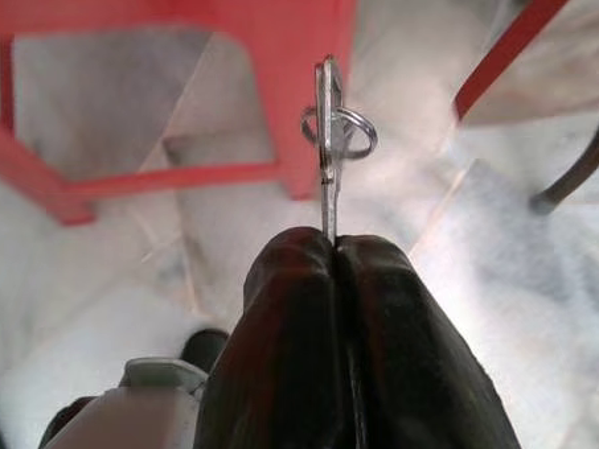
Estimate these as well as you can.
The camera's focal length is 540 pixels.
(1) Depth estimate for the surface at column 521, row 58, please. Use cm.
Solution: About 29.9 cm from the camera.
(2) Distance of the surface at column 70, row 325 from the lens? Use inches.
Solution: Depth: 23.4 in.
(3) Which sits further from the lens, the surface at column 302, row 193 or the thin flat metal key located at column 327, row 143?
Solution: I think the surface at column 302, row 193.
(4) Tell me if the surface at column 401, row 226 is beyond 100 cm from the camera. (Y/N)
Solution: N.
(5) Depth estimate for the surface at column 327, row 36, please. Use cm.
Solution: I'd say 25.7 cm.
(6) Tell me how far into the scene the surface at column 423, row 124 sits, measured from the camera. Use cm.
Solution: Approximately 63.7 cm.
